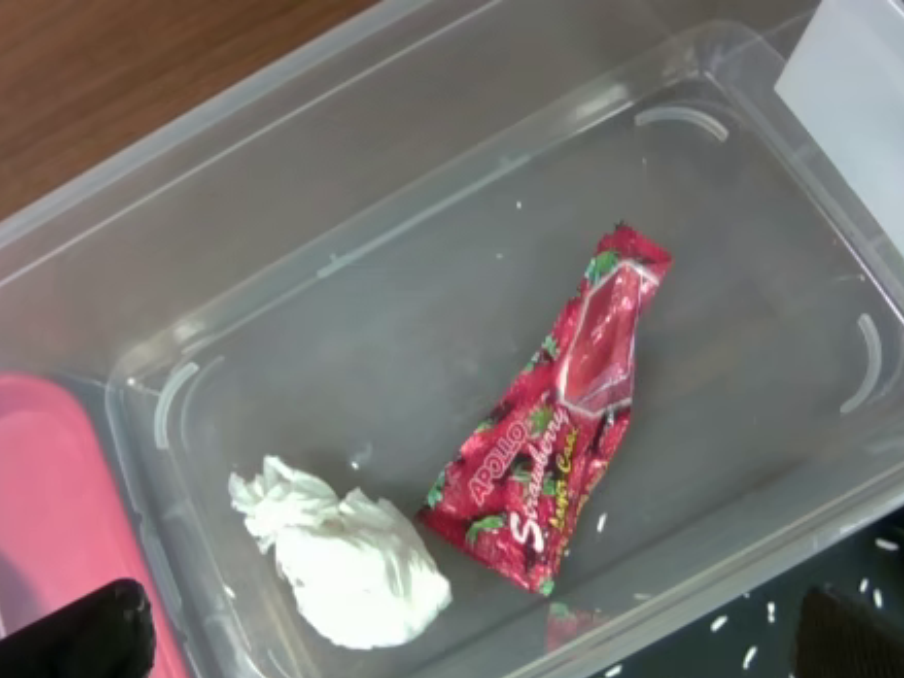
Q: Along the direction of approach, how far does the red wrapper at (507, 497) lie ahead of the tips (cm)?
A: Around 12.9 cm forward.
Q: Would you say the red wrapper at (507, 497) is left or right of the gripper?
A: I'd say right.
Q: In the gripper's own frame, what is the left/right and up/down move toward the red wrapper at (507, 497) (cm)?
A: Move 1.2 cm right and 7.2 cm down.
